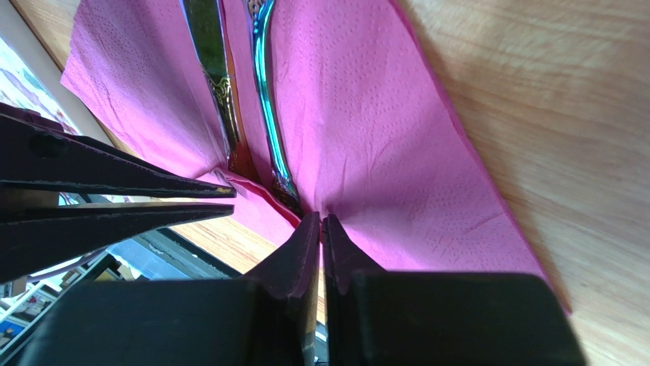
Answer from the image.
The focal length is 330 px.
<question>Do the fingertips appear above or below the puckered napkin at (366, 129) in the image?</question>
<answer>In the image, the fingertips are below the puckered napkin at (366, 129).</answer>
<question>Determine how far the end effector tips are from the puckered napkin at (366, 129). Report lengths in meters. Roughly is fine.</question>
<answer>0.06 meters, roughly.</answer>
